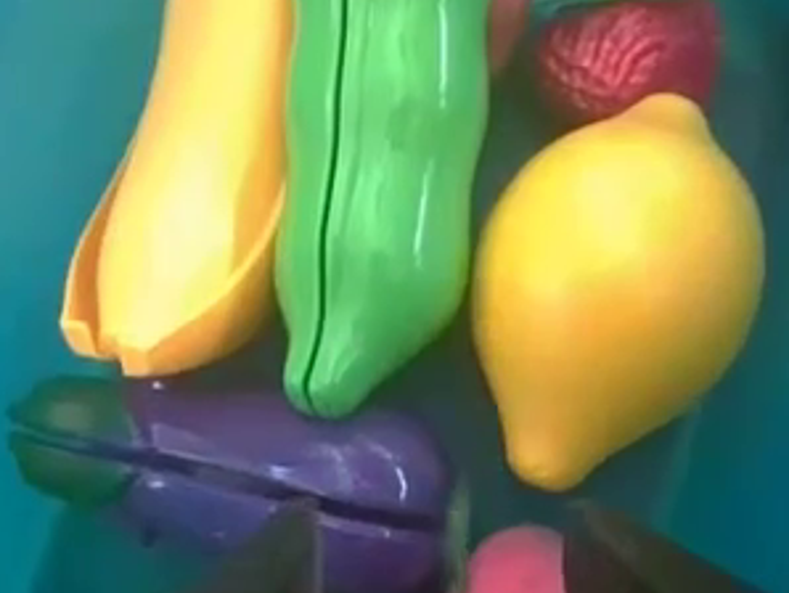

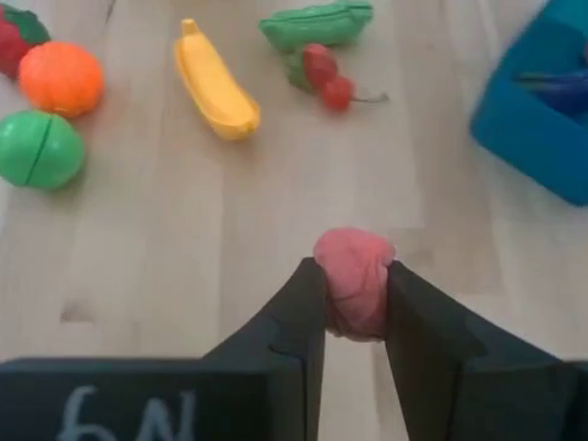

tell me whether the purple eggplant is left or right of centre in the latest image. Right.
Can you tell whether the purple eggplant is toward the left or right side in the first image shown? Left.
